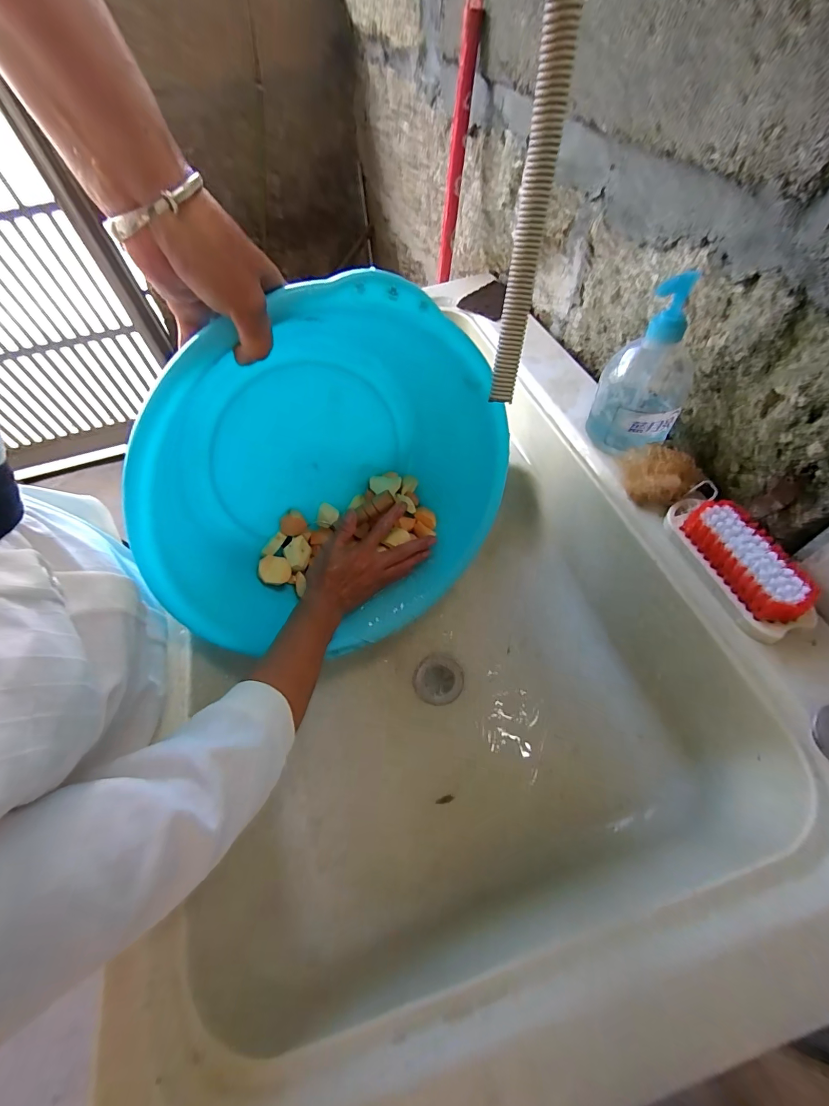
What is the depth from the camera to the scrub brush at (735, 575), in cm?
34.8
